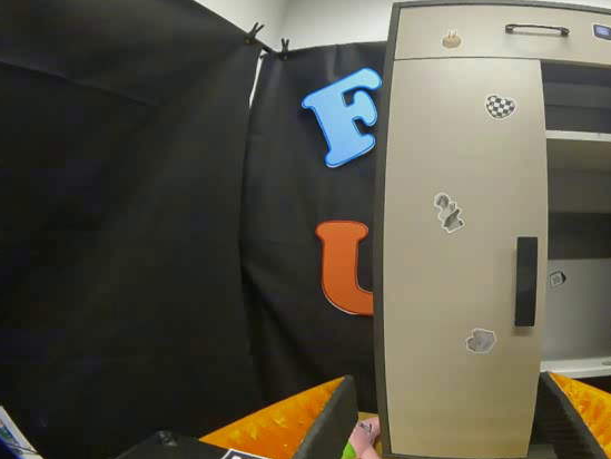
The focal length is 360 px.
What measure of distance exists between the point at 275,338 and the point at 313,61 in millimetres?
1036

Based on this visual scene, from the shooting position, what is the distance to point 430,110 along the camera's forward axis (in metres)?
0.521

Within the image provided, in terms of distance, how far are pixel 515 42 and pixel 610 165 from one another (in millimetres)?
353

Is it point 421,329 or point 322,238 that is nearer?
point 421,329

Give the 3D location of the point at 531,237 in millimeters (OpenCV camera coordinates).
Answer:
(324, 15, 441)

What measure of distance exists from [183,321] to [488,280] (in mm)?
818

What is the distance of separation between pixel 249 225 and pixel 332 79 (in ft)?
1.920

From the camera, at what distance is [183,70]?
92.9 cm

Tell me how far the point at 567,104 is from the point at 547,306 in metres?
0.544

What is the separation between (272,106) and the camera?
1.149 m

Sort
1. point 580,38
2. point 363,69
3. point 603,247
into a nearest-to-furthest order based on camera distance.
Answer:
point 580,38
point 603,247
point 363,69

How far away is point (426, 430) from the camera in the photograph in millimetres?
519

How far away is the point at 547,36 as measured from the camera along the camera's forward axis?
1.413 feet

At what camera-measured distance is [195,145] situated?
999mm

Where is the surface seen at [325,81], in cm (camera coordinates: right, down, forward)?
(3.0, -54.4, 109.7)

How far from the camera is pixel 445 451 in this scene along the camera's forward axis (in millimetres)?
504

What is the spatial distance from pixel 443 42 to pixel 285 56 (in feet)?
2.618

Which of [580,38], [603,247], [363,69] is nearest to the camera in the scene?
[580,38]

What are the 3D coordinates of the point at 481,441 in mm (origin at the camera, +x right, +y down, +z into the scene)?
(263, 437, 474)

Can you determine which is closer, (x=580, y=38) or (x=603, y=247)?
(x=580, y=38)

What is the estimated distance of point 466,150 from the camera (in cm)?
49.3

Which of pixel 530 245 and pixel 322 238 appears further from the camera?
pixel 322 238

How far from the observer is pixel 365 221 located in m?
1.002
